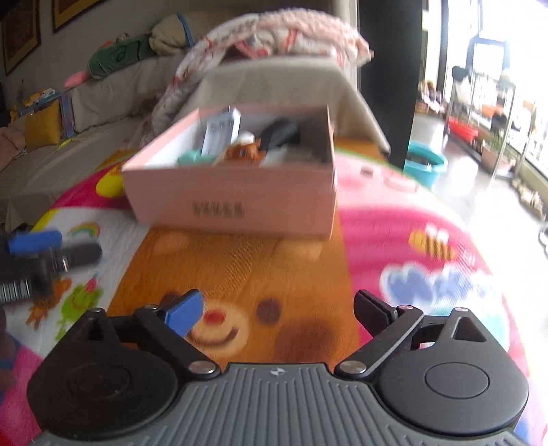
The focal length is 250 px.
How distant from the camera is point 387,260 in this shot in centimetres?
19.3

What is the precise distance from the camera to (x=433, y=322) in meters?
0.079

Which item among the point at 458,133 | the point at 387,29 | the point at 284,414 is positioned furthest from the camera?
the point at 458,133

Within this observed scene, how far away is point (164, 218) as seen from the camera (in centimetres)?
23.1

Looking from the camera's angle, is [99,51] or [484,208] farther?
[484,208]

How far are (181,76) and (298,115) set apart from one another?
31.9 cm

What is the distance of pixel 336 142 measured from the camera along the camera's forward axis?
1.290 ft

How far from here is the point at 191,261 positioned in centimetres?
20.3

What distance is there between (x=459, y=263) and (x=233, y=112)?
12.55 inches

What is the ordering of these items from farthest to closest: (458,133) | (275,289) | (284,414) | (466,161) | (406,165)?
(458,133) > (466,161) > (406,165) > (275,289) > (284,414)

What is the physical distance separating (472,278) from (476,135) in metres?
2.431

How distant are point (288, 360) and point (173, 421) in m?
0.114

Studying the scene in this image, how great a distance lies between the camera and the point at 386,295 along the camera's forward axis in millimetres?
169

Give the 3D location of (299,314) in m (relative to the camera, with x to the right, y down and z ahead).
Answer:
(0.015, 0.055, 0.163)

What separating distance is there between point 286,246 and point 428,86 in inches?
137.99

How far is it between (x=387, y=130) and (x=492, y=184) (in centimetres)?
119.7

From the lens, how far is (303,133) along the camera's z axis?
1.061ft

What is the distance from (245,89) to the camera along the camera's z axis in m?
0.386

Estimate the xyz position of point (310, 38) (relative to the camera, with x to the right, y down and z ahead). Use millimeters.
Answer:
(61, -359, 375)

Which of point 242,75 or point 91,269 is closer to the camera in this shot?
point 91,269

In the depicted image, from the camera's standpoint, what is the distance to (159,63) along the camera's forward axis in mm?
842

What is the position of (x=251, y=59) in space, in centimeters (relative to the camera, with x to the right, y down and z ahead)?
(-4.6, -31.2, 38.6)

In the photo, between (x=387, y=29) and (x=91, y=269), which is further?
(x=387, y=29)
